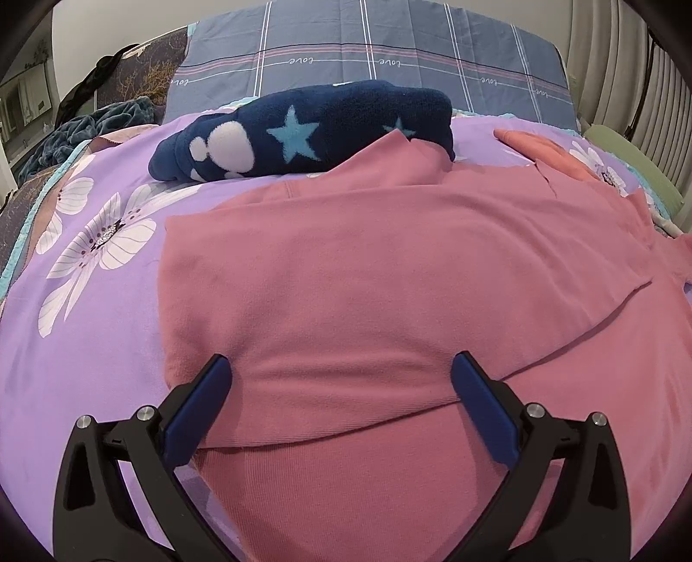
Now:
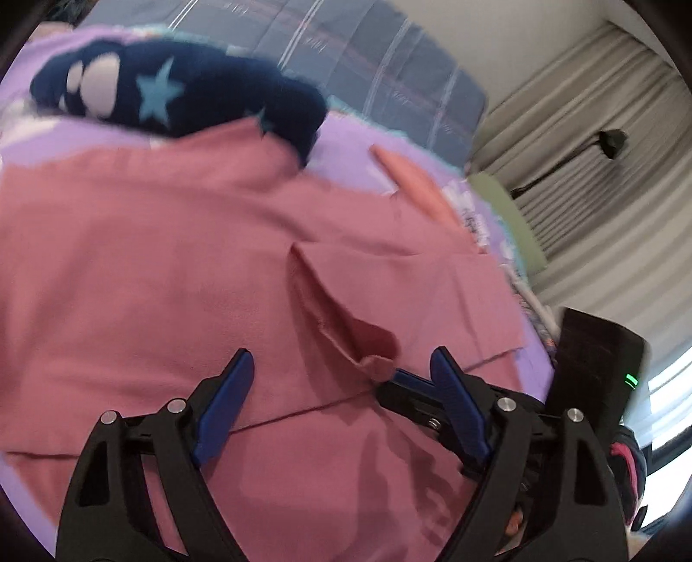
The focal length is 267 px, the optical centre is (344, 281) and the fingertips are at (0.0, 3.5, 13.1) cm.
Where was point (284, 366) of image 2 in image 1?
[503, 325]
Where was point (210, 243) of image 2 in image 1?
[410, 229]
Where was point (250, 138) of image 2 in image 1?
[400, 144]
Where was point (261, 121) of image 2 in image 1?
[402, 130]
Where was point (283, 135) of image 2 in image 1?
[425, 138]
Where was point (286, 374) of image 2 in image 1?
[505, 332]
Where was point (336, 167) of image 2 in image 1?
[477, 155]
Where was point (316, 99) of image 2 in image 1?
[441, 96]
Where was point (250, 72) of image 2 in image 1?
[369, 92]
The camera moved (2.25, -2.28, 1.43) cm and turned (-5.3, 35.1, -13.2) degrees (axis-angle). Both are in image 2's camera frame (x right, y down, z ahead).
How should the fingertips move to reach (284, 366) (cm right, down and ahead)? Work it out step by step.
In image 1: (503, 325)
Lens distortion: too large to triangulate
Depth ≈ 11.9 cm
Right of the camera ≈ -2.8 cm
Down from the camera ≈ 4.0 cm
Offset = (right, down, depth) - fingertips = (-2.8, 4.0, 11.9) - (0.0, 3.5, 13.1) = (-2.8, 0.5, -1.2) cm
Between the fingers? maybe
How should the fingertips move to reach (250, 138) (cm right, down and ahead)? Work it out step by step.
In image 1: (400, 144)
Lens distortion: too large to triangulate
Depth ≈ 15.8 cm
Right of the camera ≈ -6.5 cm
Down from the camera ≈ -9.9 cm
Offset = (right, down, depth) - fingertips = (-6.5, -9.9, 15.8) - (0.0, 3.5, 13.1) = (-6.5, -13.4, 2.7) cm
Between the fingers? no
